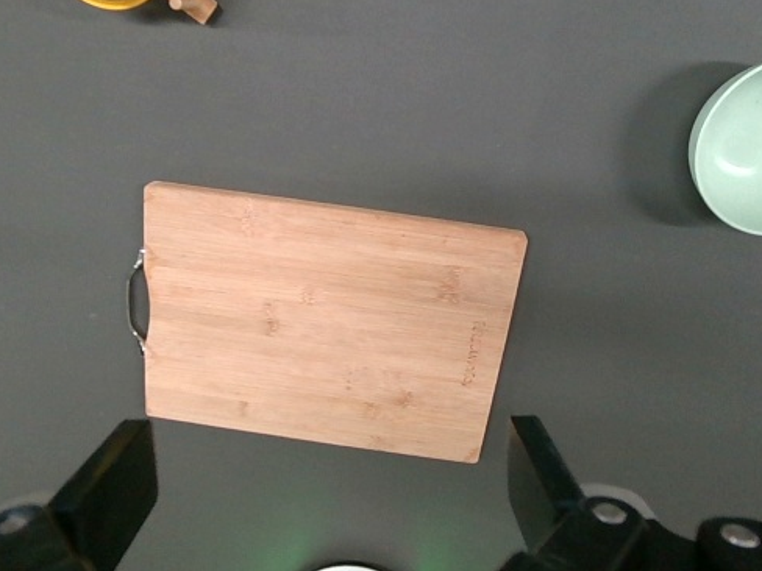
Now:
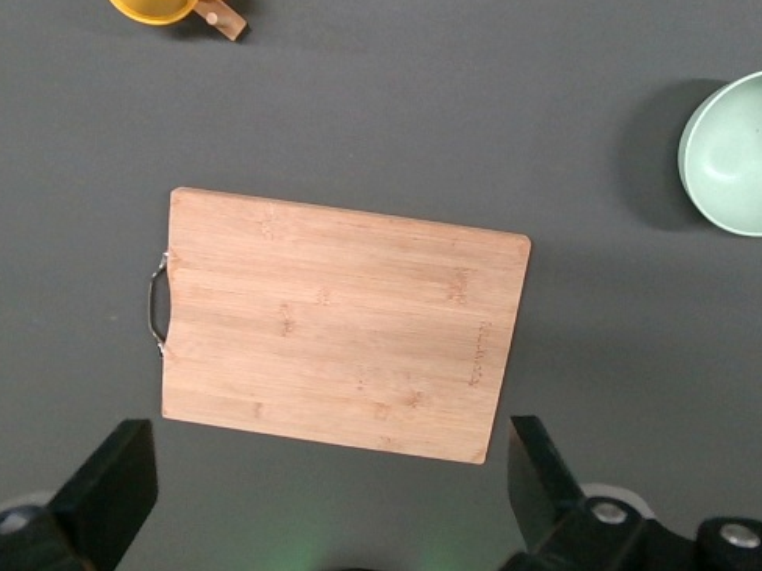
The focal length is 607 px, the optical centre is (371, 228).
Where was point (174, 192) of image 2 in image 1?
[147, 187]
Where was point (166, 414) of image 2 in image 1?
[150, 412]
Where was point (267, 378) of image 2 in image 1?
[252, 377]
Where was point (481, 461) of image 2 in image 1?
[475, 460]
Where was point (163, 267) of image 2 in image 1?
[140, 265]
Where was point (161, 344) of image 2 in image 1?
[142, 342]
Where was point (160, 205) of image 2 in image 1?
[133, 199]
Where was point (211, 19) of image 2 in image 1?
[175, 4]
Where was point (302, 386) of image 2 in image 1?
[288, 385]
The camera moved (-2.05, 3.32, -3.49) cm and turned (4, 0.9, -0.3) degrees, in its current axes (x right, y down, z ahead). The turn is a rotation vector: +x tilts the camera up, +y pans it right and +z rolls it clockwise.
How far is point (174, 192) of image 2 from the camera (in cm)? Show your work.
In image 1: (147, 187)
Lens distortion: small
Corrected for the turn = (147, 187) rotated by (-4, -0.9, 0.3) degrees = (137, 228)
Parallax in x = 137 - 174 = -37 px
Pixels from centre = 137 - 371 = -234 px
Depth = (focal length · move right - pixels from centre · move ahead) / parallax = (607 · (-2.05) - (-234) · (-3.49)) / (-37) = (-1244.35 - 816.66) / (-37) = -2061.01 / (-37) = 55.7 cm
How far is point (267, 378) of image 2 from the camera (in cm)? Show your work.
In image 1: (252, 377)
Lens distortion: small
Corrected for the turn = (252, 377) rotated by (-4, -0.9, 0.3) degrees = (239, 423)
Parallax in y = 423 - 378 = 45 px
Pixels from centre = 423 - 228 = 195 px
Depth = (focal length · move down - pixels from centre · move ahead) / parallax = (607 · 3.32 - 195 · (-3.49)) / 45 = (2015.24 - (-680.55)) / 45 = 2695.79 / 45 = 59.9 cm
